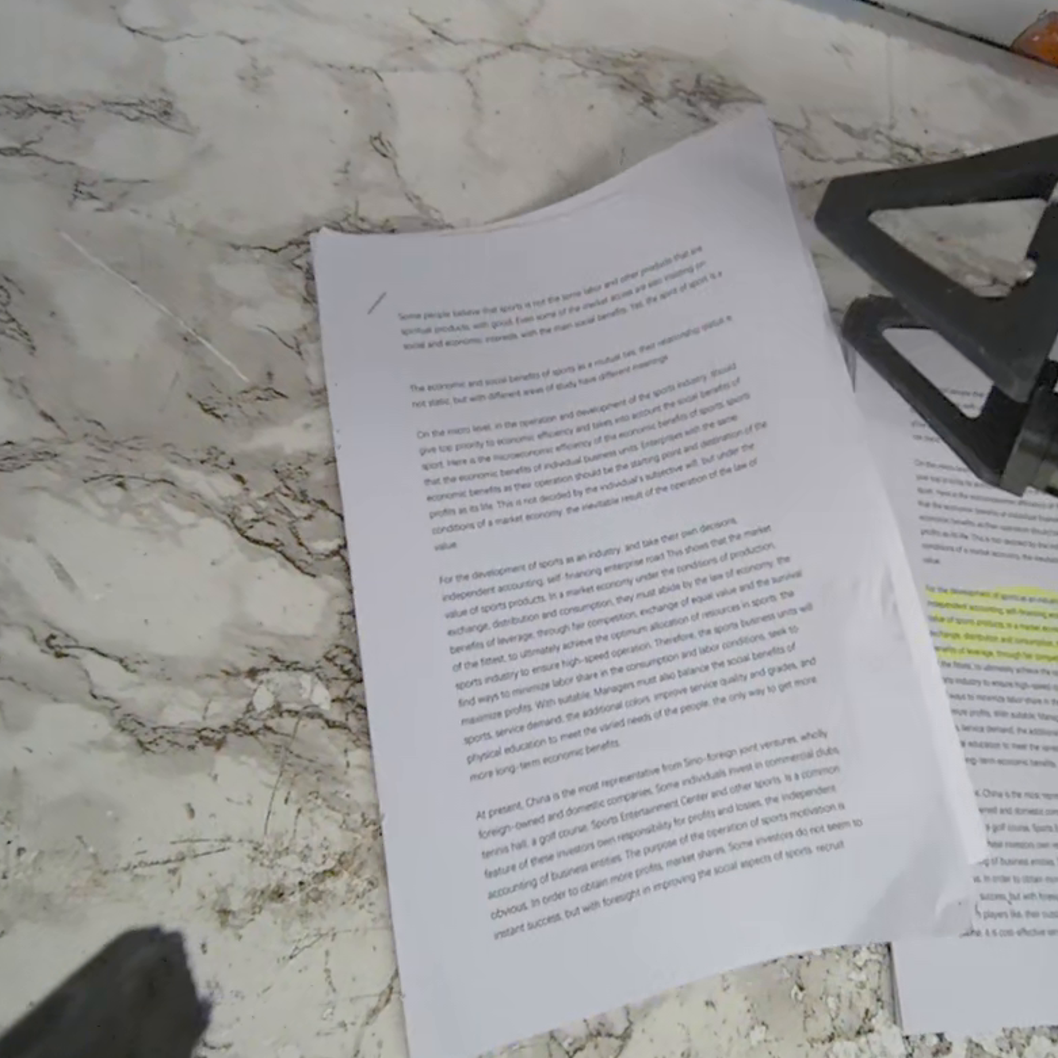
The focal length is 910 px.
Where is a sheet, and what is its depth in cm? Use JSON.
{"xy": [664, 748], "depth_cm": 36.3}
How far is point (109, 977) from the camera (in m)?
0.091
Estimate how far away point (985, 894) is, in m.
0.379
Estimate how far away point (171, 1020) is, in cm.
15.0
